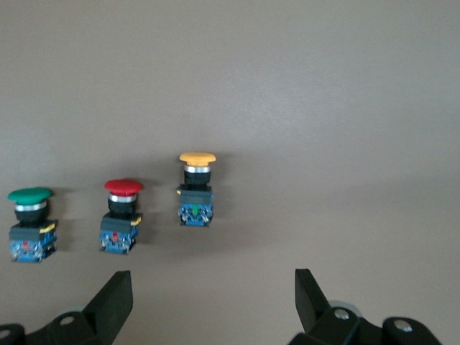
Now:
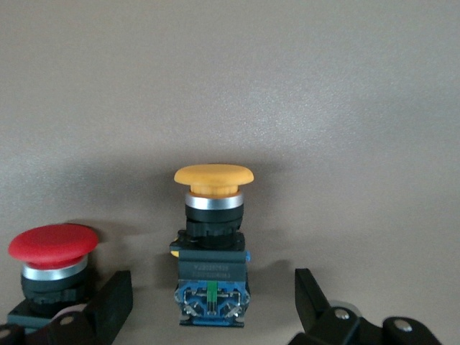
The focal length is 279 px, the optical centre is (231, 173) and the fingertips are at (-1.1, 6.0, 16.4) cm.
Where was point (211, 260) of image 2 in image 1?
[195, 195]
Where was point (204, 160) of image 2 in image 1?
[193, 150]
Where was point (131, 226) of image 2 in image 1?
[157, 182]
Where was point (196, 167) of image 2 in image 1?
[189, 153]
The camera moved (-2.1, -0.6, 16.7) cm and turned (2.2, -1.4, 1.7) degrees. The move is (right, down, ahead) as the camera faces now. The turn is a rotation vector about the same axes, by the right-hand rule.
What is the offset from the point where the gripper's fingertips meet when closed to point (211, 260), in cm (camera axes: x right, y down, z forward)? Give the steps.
Match in image 1: (195, 195)
Lens distortion: small
Without the rotation = (195, 195) rotated by (-2.2, 1.4, -1.7) degrees = (203, 207)
Parallax in y = 207 - 260 = -53 px
Pixels from centre = 207 - 173 = 34 px
Depth = (focal length · move down - pixels from centre · move ahead) / parallax = (279 · (-0.6) - 34 · 16.7) / (-53) = (-167.4 - 567.8) / (-53) = -735.2 / (-53) = 13.9 cm
Right of the camera = (x - centre x) · depth / focal length = (211 - 231) · 13.9 / 279 = -1.0 cm
Down from the camera = (y - centre y) · depth / focal length = (260 - 173) · 13.9 / 279 = 4.3 cm
From the fingertips = (right, down, depth) - fingertips = (-1.0, 4.3, 13.9) - (-1.1, 6.0, 16.4) = (0.1, -1.7, -2.5) cm
Would the fingertips close on that exact spot? no
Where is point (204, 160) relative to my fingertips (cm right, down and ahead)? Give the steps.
Match in image 1: (193, 150)
Lens distortion: small
Without the rotation = (193, 150) rotated by (-2.2, 1.4, -1.7) degrees = (199, 162)
Parallax in x = 199 - 204 = -5 px, too small to triangulate
Depth ≈ 15.7 cm
Right of the camera = (x - centre x) · depth / focal length = (204 - 231) · 15.7 / 279 = -1.5 cm
Down from the camera = (y - centre y) · depth / focal length = (160 - 173) · 15.7 / 279 = -0.7 cm
From the fingertips = (right, down, depth) - fingertips = (-1.5, -0.7, 15.7) - (-1.1, 6.0, 16.4) = (-0.4, -6.7, -0.7) cm
Would the fingertips close on that exact spot? no
